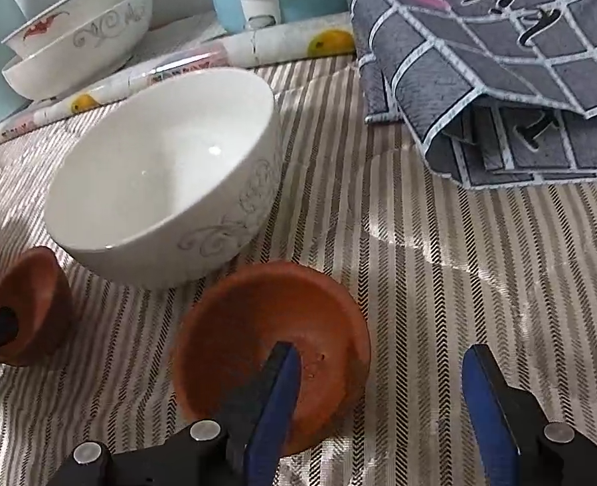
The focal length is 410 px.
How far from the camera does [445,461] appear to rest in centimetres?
12.3

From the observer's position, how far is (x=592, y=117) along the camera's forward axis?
17.7cm

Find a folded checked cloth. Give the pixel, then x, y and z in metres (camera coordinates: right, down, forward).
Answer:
(559,62), at (0.145, -0.107, 0.184)

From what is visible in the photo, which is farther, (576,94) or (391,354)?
(576,94)

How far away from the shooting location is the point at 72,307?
0.680 feet

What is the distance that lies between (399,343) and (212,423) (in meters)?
0.093

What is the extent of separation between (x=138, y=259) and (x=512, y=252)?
154 millimetres

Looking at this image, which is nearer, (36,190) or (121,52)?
(36,190)

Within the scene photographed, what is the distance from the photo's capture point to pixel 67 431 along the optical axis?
0.546 feet

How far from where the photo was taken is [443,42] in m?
0.165

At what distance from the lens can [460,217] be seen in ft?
0.589

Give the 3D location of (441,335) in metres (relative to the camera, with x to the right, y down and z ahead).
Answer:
(0.055, 0.037, 0.151)

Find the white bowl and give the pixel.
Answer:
(167,182)

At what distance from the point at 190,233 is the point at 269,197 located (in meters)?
0.042

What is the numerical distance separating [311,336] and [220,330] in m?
0.035

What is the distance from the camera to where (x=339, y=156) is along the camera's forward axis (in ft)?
0.736

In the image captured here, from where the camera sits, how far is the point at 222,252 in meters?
0.164

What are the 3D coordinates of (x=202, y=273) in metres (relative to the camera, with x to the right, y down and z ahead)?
(-0.041, 0.012, 0.168)

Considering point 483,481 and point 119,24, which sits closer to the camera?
point 483,481
